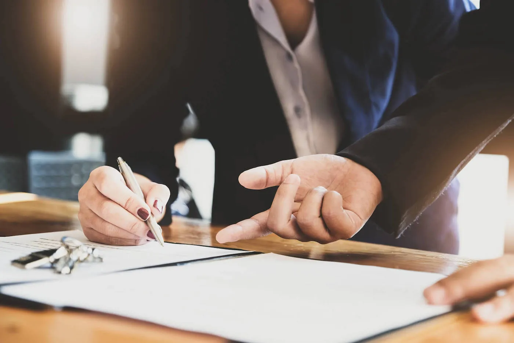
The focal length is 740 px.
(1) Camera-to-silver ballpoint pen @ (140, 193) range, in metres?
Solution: About 0.854 m
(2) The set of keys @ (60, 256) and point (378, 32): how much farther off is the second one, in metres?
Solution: About 0.510 m
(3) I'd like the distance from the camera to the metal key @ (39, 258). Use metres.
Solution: About 0.688 m
